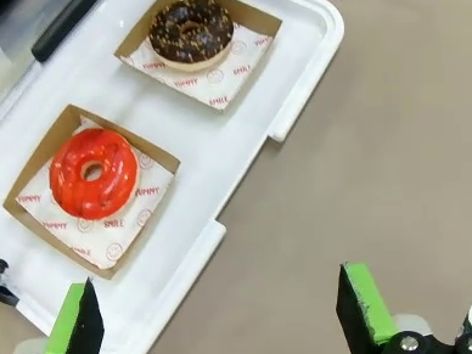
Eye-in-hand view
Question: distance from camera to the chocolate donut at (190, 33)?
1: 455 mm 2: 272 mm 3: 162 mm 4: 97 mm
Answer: 1

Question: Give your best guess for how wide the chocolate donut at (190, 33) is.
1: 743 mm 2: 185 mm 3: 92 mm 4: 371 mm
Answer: 3

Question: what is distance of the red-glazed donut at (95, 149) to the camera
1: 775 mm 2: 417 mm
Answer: 2

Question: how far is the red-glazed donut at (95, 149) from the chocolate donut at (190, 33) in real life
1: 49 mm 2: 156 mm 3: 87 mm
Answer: 2

